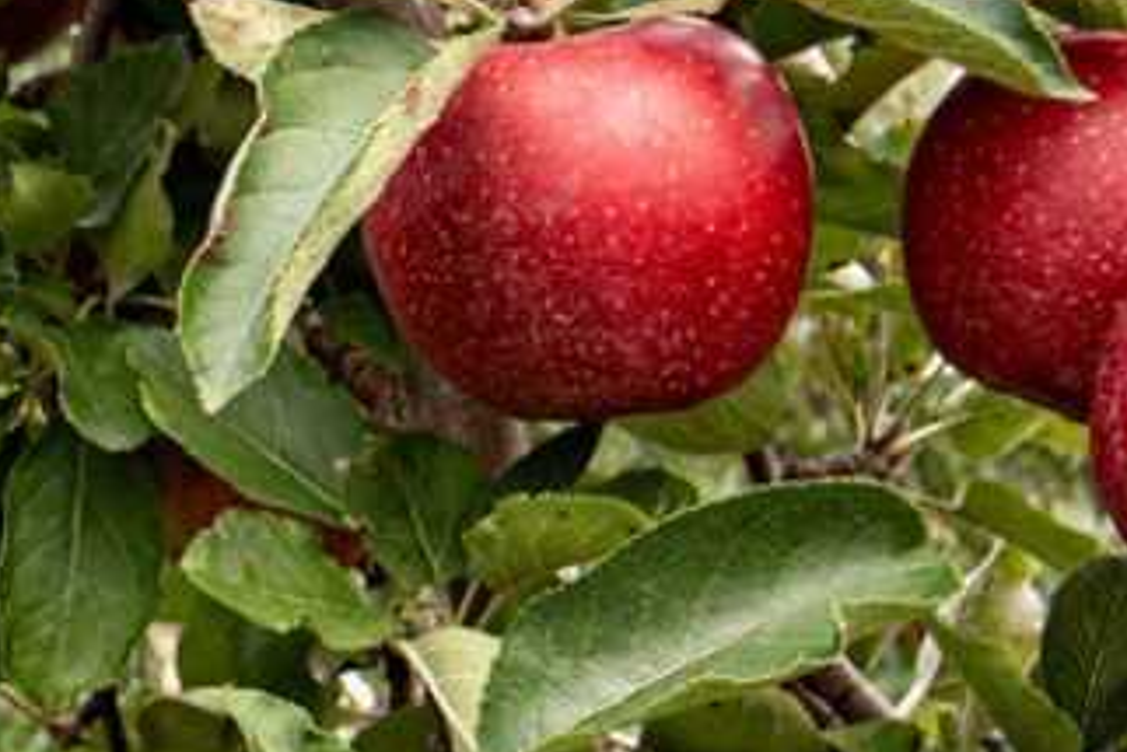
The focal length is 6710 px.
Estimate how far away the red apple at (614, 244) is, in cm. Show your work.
Edge pixels: (361, 228), (814, 225)
Physical size: about 8.1 cm
Size in pixels = sqrt((814 - 361)^2 + (228 - 225)^2) = 453 px
Depth = focal length * physical size / size in pixels = 6710 * 8.1 / 453 = 120.0 cm
